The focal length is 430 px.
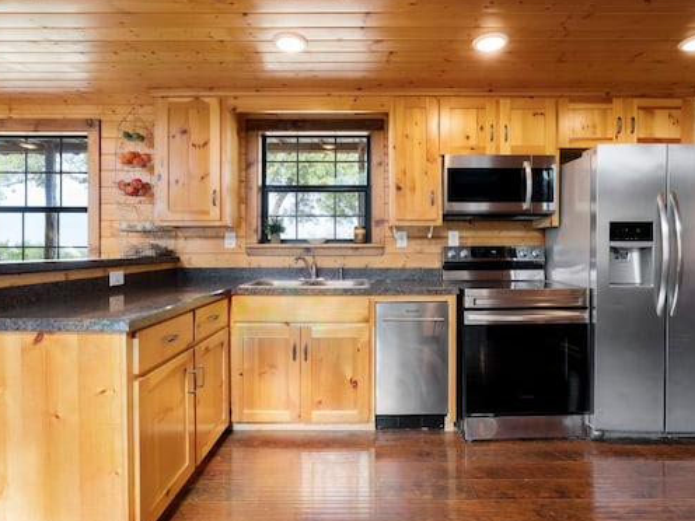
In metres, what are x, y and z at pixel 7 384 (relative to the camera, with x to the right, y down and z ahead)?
(-1.20, 0.44, 1.61)

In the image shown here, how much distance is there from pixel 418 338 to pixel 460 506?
0.97 metres

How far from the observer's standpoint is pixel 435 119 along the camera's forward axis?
298cm

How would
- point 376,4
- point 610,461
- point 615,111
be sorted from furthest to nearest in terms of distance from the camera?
point 615,111 → point 610,461 → point 376,4

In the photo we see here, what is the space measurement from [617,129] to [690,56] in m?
0.58

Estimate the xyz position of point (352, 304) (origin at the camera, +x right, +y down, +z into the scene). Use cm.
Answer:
(4, 27, 271)

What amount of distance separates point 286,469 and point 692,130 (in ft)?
11.4

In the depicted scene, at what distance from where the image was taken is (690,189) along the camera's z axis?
8.07ft

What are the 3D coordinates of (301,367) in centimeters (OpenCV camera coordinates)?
(-28, 66, 273)

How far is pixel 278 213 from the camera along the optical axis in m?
3.42

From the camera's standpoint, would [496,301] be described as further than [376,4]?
Yes

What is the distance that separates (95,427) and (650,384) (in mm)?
2855

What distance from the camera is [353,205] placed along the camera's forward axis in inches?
135

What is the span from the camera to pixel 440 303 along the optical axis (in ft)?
8.82

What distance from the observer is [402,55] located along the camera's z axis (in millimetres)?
2477

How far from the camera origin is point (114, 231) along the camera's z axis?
343cm

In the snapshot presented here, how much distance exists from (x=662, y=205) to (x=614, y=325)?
76 cm

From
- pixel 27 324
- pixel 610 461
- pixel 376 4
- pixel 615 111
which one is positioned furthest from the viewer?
pixel 615 111

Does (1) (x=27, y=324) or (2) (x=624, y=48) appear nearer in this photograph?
(1) (x=27, y=324)

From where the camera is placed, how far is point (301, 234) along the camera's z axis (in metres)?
3.44

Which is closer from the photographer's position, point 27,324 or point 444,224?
point 27,324

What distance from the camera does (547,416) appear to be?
2.60 metres

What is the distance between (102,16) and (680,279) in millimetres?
3422
